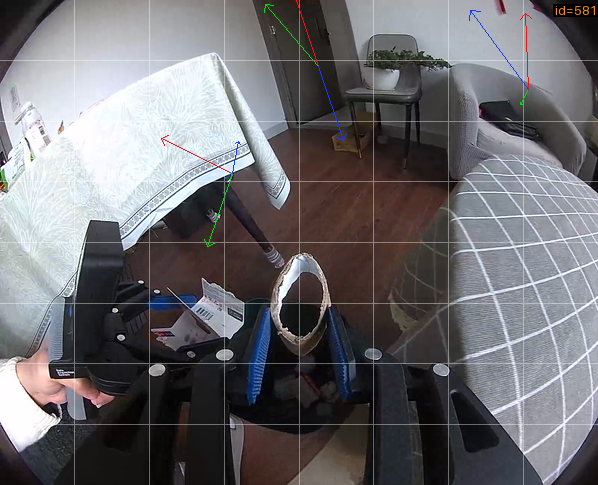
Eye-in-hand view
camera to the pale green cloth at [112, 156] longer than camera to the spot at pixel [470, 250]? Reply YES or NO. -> YES
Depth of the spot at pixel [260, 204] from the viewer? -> 1.185m
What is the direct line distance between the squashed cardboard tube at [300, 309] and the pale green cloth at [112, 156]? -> 0.462m
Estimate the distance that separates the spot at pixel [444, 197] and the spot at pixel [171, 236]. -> 1.477m
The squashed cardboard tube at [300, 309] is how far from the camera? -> 0.426m
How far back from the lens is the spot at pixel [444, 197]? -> 0.919m
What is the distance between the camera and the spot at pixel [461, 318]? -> 0.094m
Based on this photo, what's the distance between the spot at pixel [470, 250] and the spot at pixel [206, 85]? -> 0.507m
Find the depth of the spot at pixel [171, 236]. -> 1.196m
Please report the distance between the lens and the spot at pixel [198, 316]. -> 0.226m
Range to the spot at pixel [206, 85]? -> 0.349m
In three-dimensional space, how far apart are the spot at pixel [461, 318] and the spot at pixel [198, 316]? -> 0.237m
